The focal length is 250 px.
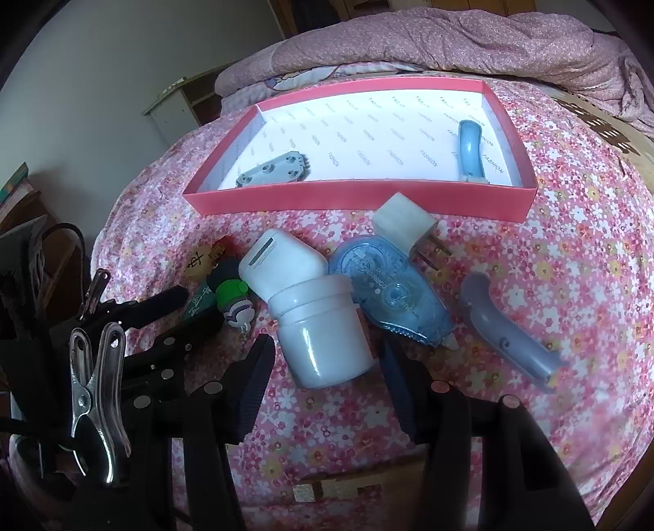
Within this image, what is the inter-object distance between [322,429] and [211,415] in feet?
0.23

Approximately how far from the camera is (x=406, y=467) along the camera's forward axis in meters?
0.09

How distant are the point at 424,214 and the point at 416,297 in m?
0.04

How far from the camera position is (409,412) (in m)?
0.07

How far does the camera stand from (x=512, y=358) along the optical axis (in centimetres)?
9.1

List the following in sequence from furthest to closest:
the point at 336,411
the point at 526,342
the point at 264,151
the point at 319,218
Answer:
the point at 264,151
the point at 319,218
the point at 336,411
the point at 526,342

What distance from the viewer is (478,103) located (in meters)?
0.18

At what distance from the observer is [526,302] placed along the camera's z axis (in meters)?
0.10

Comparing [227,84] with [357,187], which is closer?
[357,187]

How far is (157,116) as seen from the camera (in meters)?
1.05

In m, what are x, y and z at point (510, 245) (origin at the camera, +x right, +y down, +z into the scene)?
(0.109, -0.017, 0.121)

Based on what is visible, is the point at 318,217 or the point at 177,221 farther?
the point at 177,221

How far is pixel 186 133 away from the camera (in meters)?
1.17

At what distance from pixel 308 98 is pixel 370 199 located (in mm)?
197

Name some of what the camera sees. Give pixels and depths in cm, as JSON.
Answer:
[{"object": "pink tray", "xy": [368, 196], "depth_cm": 14.8}, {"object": "white plug", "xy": [405, 221], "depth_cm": 12.5}, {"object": "pale cabinet", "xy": [180, 102], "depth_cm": 98.8}, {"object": "blue tape dispenser", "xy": [393, 294], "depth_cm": 12.4}, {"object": "white case", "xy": [282, 262], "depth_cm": 14.3}, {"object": "grey-blue handle", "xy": [507, 331], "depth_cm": 9.4}]

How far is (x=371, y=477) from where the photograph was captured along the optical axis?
8.6 cm

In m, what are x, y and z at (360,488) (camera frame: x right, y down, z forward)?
(0.015, 0.102, 0.087)

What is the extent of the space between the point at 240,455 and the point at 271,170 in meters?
0.22
